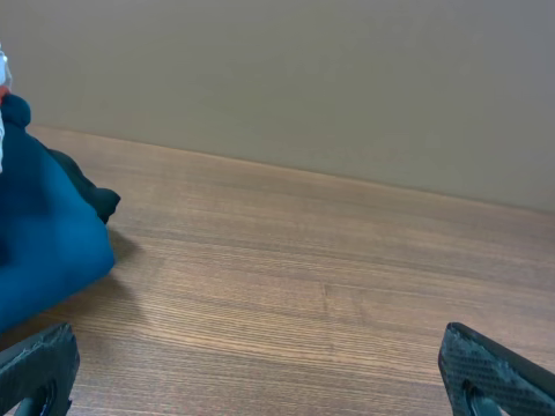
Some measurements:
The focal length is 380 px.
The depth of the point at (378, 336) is 13.3 inches.
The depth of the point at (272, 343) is 12.1 inches.
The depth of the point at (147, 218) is 16.6 inches.
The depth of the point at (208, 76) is 21.4 inches.
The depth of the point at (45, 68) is 21.3 inches.
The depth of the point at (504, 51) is 20.6 inches.
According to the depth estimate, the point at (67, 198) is 10.3 inches from the camera.
